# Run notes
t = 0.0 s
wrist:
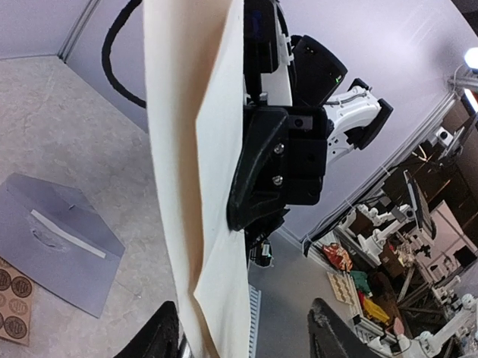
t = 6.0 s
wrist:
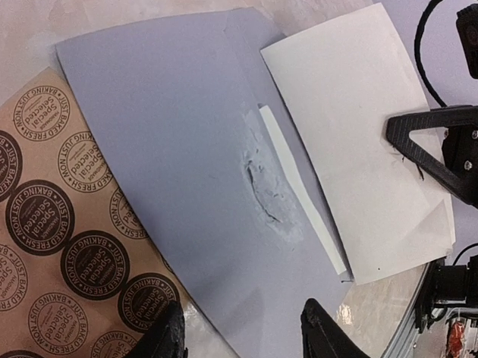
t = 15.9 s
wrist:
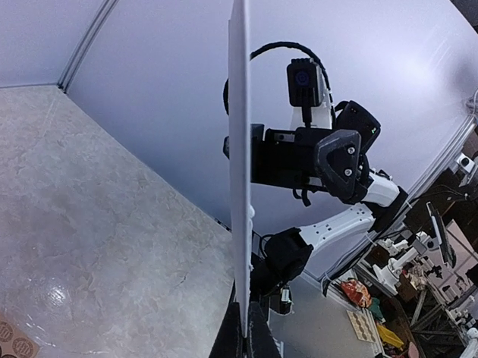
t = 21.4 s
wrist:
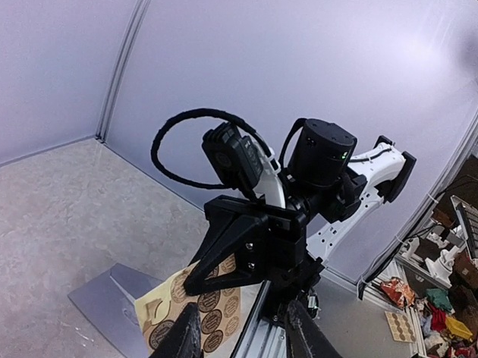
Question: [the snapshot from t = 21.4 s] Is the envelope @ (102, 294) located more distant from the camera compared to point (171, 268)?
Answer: No

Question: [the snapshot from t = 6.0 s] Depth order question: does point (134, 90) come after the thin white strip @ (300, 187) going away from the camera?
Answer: No

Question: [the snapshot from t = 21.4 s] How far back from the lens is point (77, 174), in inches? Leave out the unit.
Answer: 25.3

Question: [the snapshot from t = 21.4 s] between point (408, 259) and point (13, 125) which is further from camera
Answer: point (408, 259)

